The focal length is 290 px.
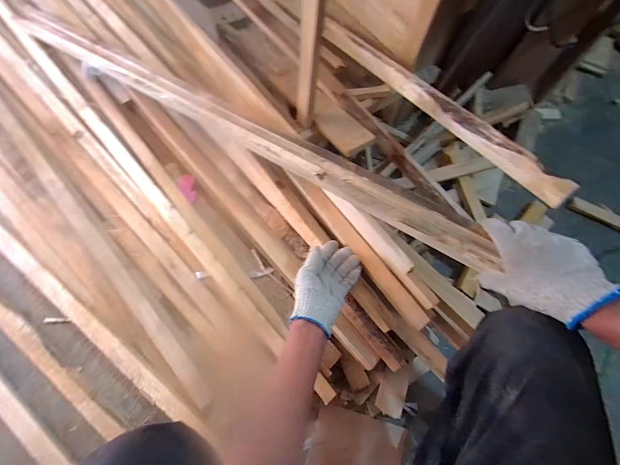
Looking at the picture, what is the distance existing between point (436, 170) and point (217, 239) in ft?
1.956

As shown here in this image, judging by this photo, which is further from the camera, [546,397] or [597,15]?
[597,15]

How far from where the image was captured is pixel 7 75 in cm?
84.3

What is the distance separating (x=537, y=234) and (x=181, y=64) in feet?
2.809

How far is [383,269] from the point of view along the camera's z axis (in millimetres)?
533

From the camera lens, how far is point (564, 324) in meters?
0.323

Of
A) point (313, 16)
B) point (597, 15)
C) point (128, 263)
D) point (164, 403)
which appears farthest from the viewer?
point (597, 15)

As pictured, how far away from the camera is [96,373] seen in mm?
634

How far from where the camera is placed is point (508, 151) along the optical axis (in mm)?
492

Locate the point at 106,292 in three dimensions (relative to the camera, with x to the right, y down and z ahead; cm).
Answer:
(-45.6, 13.4, 64.0)

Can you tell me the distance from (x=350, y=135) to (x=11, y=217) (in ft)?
2.799

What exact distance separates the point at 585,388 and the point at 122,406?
30.88 inches

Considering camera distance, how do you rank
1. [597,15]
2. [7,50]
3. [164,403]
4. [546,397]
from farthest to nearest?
[7,50]
[597,15]
[164,403]
[546,397]

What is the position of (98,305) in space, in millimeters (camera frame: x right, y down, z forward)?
(-465, 160, 630)

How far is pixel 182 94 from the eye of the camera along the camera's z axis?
0.636 meters

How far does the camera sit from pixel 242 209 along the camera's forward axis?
26.51 inches

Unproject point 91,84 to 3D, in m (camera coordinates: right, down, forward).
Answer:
(-0.654, -0.443, 0.854)

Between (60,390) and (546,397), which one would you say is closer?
(546,397)

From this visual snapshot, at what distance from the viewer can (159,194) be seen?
70.9 centimetres

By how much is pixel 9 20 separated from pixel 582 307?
5.202ft

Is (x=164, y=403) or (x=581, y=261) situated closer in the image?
(x=581, y=261)

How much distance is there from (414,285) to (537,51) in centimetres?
89.2

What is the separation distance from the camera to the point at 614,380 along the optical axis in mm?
629
